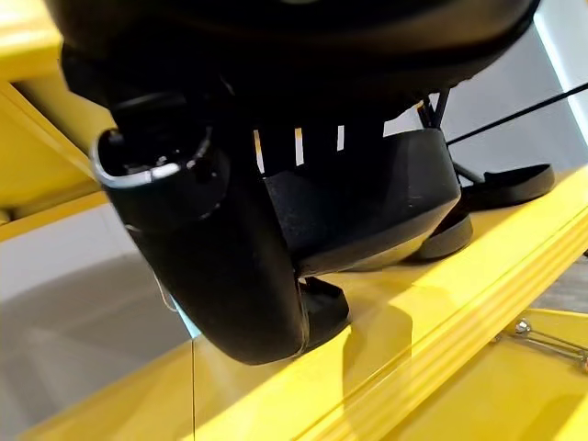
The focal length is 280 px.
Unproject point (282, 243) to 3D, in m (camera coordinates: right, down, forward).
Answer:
(-0.002, 0.004, 0.077)

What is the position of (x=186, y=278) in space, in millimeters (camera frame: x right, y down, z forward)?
(-24, 11, 64)

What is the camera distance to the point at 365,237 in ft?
0.269

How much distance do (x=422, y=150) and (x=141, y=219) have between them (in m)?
0.083

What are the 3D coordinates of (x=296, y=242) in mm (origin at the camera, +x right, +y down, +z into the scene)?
(1, 4, 82)

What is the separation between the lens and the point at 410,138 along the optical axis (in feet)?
0.293

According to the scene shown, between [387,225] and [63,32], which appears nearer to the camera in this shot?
[63,32]

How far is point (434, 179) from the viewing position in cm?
8.9

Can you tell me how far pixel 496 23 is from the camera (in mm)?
51

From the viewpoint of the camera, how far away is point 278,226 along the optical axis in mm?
76

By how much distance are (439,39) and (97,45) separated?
0.192 feet

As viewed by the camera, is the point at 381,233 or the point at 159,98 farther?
the point at 381,233

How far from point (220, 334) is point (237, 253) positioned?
1.14 inches

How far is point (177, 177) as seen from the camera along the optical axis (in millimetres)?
54

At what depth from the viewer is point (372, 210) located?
0.273 feet

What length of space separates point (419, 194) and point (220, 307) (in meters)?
0.067

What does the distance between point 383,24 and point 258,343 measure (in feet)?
0.263

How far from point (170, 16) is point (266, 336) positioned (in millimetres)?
75

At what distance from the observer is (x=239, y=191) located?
6.2 centimetres

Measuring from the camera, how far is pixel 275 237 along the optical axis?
0.238 feet

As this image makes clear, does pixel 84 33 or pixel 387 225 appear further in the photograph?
pixel 387 225
